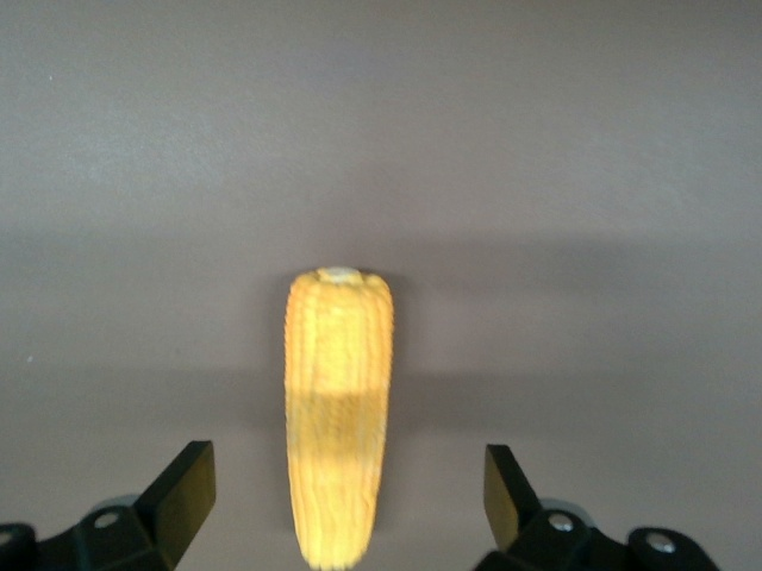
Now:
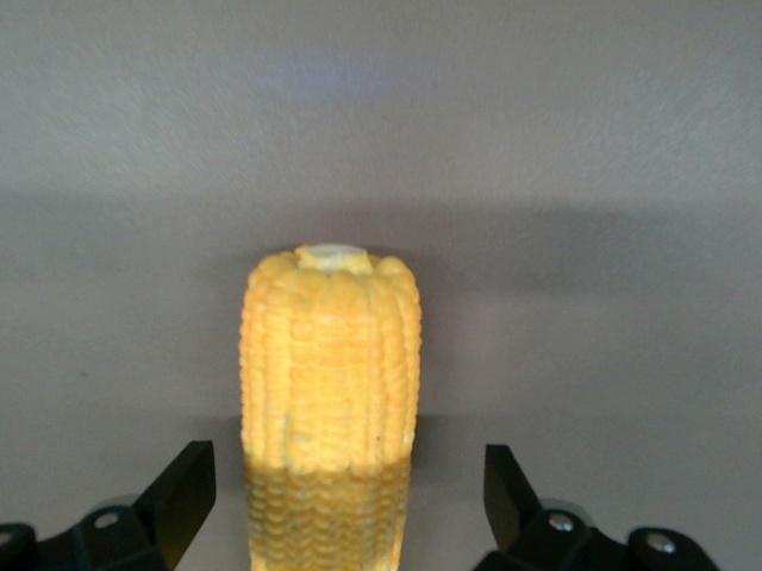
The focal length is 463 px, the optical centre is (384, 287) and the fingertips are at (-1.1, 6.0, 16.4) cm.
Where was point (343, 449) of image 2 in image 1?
[346, 385]
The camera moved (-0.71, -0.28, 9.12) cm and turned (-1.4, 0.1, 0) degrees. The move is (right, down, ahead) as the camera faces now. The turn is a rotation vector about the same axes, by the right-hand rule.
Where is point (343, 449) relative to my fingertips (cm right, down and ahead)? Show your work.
In image 1: (346, 385)
Lens distortion: small
Without the rotation = (346, 385) rotated by (1.4, -0.1, 0) degrees = (345, 373)
Parallax in y = 373 - 449 = -76 px
Pixels from centre = 373 - 287 = 86 px
Depth = (focal length * move down - pixels from centre * move ahead) / parallax = (463 * (-0.28) - 86 * 9.12) / (-76) = (-129.64 - 784.32) / (-76) = -913.96 / (-76) = 12.0 cm
Right of the camera = (x - centre x) * depth / focal length = (343 - 384) * 12.0 / 463 = -1.1 cm
Down from the camera = (y - centre y) * depth / focal length = (449 - 287) * 12.0 / 463 = 4.2 cm
Offset = (right, down, depth) - fingertips = (-1.1, 4.2, 12.0) - (-1.1, 6.0, 16.4) = (0.0, -1.8, -4.4) cm
Between the fingers? no
